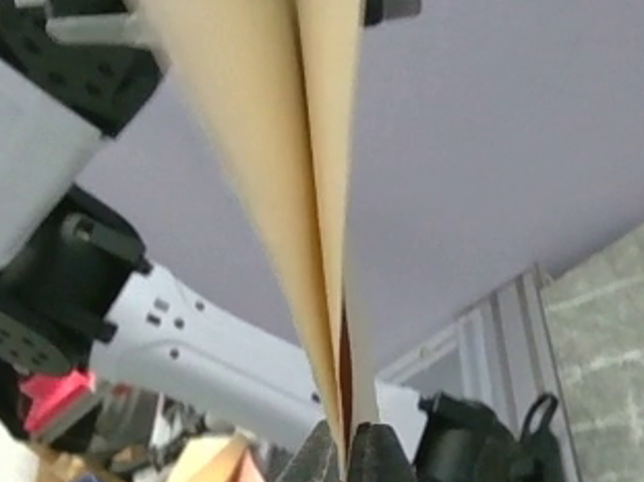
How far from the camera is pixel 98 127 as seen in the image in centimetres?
36.2

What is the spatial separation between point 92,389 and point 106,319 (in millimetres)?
990

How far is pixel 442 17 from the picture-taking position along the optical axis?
705 millimetres

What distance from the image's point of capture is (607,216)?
2.583 ft

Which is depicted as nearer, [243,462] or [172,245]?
[172,245]

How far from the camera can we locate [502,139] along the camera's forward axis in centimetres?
75.8

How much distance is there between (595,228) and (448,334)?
0.173m

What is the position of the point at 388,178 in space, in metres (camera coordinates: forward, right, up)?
(0.790, 0.059, 0.053)

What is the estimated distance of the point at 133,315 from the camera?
518 mm

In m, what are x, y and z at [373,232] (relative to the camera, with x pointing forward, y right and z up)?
(0.823, 0.048, 0.006)

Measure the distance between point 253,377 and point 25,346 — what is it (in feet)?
0.416

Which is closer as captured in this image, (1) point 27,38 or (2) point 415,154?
(1) point 27,38

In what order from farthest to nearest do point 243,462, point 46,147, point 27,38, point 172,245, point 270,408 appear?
point 243,462, point 172,245, point 270,408, point 46,147, point 27,38

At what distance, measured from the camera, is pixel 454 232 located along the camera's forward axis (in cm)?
81.7

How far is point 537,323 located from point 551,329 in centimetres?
2.0

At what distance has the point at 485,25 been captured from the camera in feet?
2.307

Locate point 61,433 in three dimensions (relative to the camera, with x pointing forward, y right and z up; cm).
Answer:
(150.1, -43.0, -32.1)

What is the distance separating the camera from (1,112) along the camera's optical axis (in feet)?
1.235

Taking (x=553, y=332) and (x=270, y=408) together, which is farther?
(x=553, y=332)

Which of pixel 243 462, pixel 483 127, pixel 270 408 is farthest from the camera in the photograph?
pixel 243 462

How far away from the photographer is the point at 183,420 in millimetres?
1162

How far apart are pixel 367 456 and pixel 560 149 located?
0.675m

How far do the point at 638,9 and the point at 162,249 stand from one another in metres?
0.455
